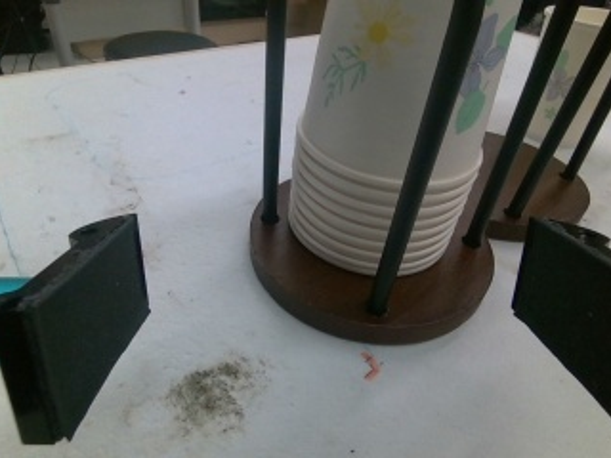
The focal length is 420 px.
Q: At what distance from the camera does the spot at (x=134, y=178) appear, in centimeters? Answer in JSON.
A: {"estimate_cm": 22.9}
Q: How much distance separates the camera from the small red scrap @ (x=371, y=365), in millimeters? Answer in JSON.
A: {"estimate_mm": 147}
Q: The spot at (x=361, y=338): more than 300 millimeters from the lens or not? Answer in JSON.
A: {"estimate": false}
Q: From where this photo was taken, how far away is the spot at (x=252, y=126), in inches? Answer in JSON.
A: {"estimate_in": 11.5}
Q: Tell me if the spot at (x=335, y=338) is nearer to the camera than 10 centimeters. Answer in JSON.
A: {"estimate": false}
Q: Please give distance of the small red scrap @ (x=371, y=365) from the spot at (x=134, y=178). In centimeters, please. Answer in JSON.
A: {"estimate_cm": 16.4}
